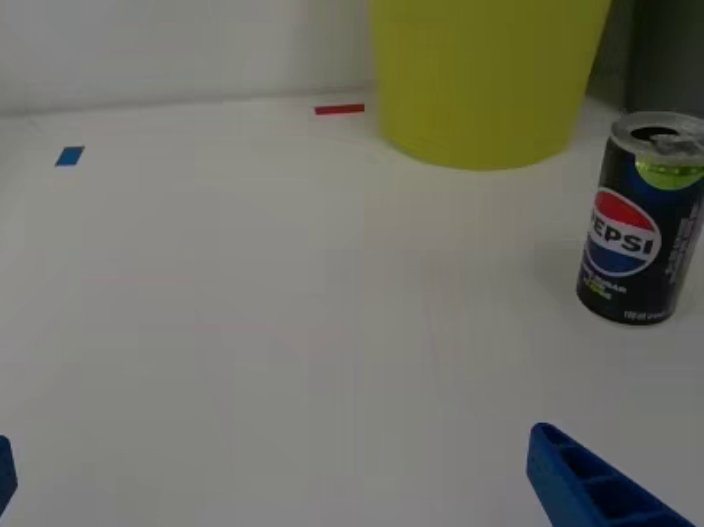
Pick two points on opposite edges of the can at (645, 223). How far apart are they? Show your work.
Real size: about 11.4 cm
Edges: (625, 324), (669, 111)
Size in the image = sqrt((669 - 625)^2 + (324 - 111)^2) = 217 px
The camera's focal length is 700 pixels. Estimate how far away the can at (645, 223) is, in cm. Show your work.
Depth = focal length * real size / size in the image = 700 * 11.4 / 217 = 36.8 cm
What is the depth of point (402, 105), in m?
0.545
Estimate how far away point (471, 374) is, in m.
0.356
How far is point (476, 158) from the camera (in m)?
0.531
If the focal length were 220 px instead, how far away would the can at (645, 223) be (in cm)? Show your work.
Depth = focal length * real size / size in the image = 220 * 11.4 / 217 = 11.6 cm
